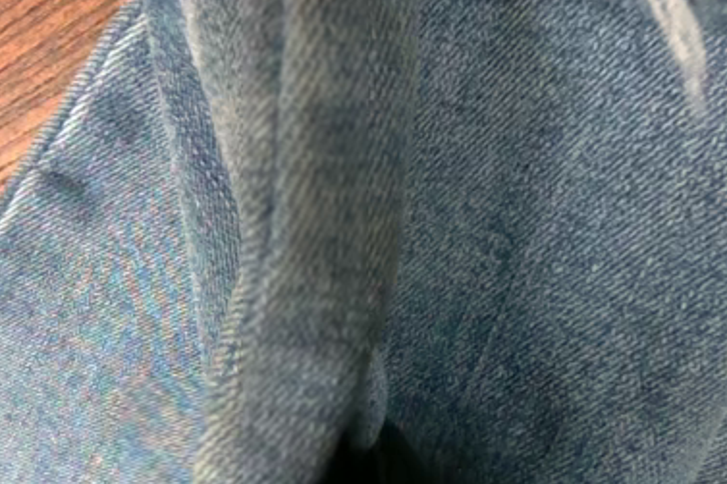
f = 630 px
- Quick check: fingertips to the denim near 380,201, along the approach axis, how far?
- 1.0cm
